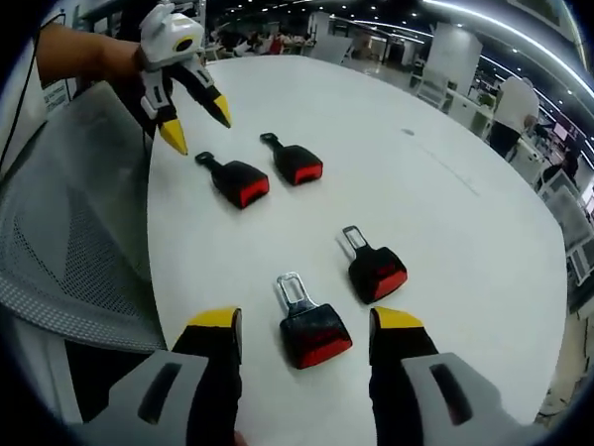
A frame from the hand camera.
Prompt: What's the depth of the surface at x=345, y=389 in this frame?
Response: 14.2 cm

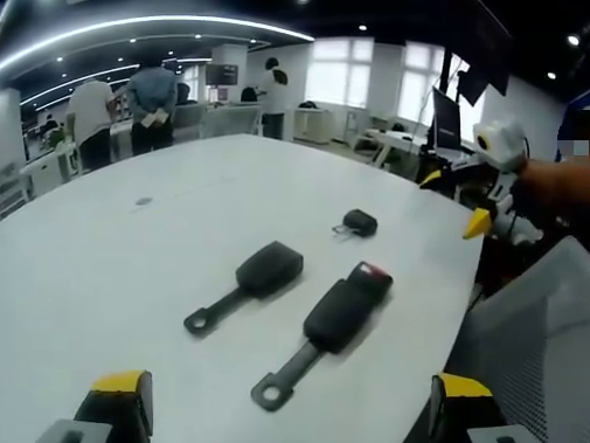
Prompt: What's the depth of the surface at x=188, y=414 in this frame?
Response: 14.3 cm

